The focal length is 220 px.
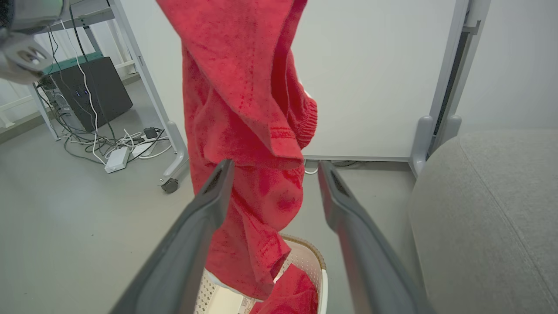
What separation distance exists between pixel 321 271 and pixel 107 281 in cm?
63.5

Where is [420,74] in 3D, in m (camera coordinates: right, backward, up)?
(0.412, -0.599, 0.231)

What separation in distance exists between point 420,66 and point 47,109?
7.427ft

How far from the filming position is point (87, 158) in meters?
1.256

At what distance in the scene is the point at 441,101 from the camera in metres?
0.629

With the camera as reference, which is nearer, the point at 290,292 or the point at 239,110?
the point at 239,110

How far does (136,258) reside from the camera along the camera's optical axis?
65.6cm

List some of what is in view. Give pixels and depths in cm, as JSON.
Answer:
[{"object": "red fabric", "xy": [290, 294], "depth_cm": 42.8}, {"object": "basket", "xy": [313, 257], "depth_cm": 44.4}]

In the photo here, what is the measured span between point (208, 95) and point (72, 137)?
2.091 m

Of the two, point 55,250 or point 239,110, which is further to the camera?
point 55,250

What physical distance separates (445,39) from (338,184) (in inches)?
27.10

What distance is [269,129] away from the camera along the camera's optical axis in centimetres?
9.3

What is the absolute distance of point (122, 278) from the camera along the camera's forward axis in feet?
1.989

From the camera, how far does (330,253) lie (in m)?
0.591

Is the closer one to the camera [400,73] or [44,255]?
[400,73]

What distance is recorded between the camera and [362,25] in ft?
1.847

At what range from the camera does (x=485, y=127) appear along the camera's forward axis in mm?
638

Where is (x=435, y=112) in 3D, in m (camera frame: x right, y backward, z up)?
(0.493, -0.650, 0.134)
